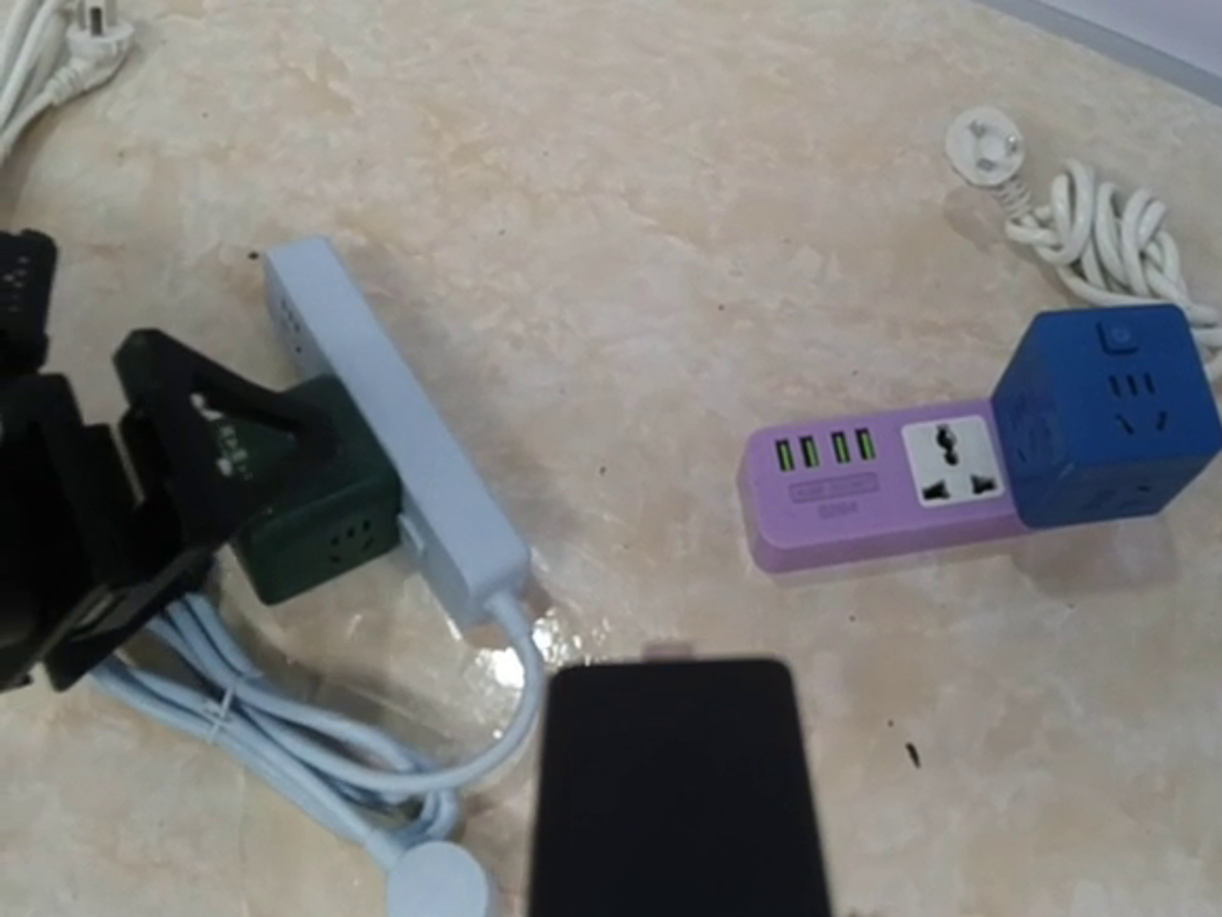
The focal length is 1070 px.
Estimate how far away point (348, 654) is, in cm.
39.6
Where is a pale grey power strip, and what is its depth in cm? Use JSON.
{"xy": [460, 538], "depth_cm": 36.8}
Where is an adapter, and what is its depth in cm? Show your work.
Pixel: (896, 481)
Opposite edges: (744, 504), (1002, 465)
Size in pixels = √((1002 - 744)² + (504 - 465)²) = 261 px
True size ≈ 10.0 cm
Depth = focal length × true size / size in pixels = 1070 × 10.0 / 261 = 41.0 cm
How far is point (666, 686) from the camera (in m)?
0.10
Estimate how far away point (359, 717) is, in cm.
38.6
